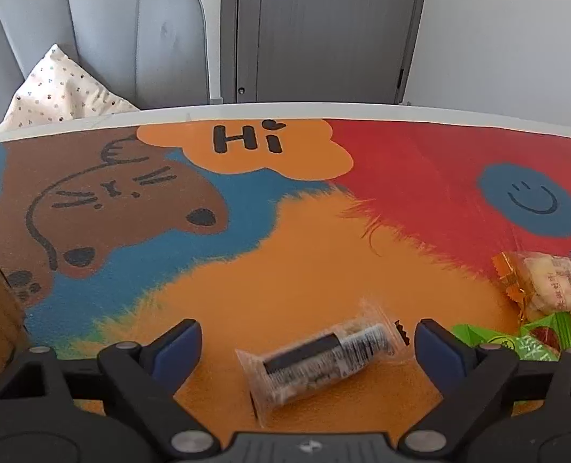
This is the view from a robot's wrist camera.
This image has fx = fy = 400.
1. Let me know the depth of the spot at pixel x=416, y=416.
About 14.1 cm
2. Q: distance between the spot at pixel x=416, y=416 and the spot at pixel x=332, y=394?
About 3.5 cm
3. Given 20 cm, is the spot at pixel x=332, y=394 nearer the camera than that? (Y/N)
Y
